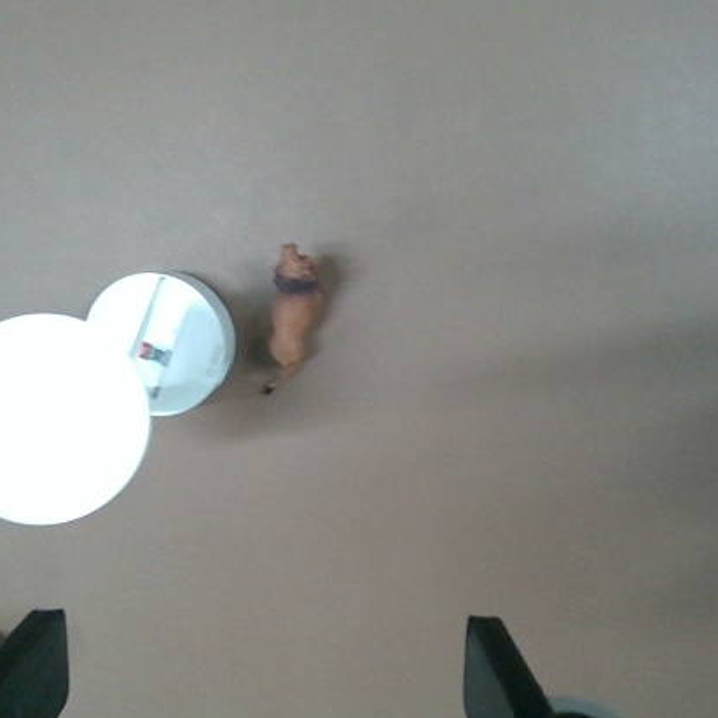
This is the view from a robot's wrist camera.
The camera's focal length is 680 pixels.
How far does the hand need to go straight ahead to be even with the lion statue seen at [294, 313]? A rough figure will do. Tell me briefly.
Answer:
Approx. 35cm.
In the tool frame, what's the up-or-down component of the offset to the lion statue seen at [294, 313] from the tool axis? A rough figure will do. Tell me briefly.
Answer:
Estimate: 10cm up.
